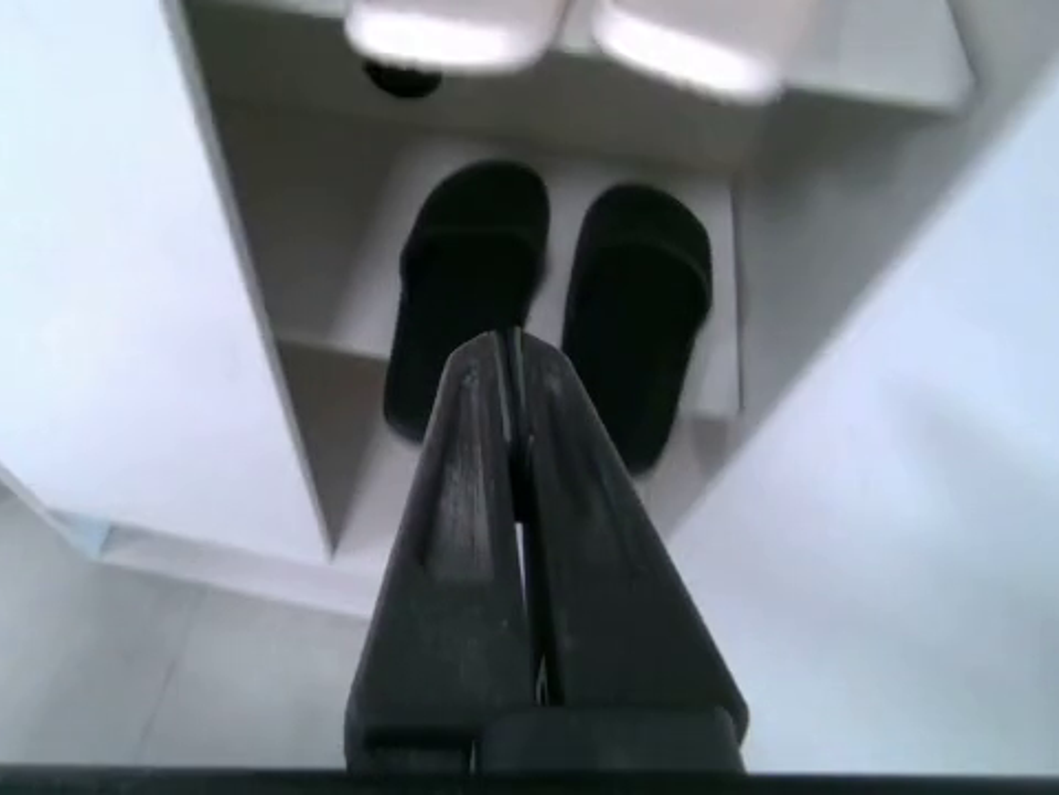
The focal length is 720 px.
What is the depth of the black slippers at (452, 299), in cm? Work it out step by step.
Actual size ≈ 8.2 cm
Endpoints: (400, 293), (527, 308)
Size in pixels = √((527 - 400)² + (308 - 293)²) = 128 px
Distance from the camera = focal length × actual size / size in pixels = 720 × 8.2 / 128 = 46.1 cm
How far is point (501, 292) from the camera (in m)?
0.464
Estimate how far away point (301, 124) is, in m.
0.545
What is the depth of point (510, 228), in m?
0.468
